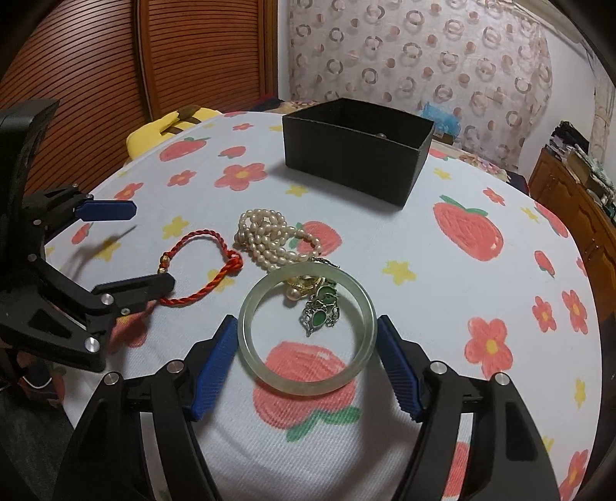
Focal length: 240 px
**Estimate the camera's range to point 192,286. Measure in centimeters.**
14.0

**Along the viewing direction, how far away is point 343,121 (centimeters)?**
27.1

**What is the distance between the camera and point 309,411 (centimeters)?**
9.5

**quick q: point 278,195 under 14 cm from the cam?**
no

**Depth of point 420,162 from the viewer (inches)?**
7.2

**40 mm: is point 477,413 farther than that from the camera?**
yes

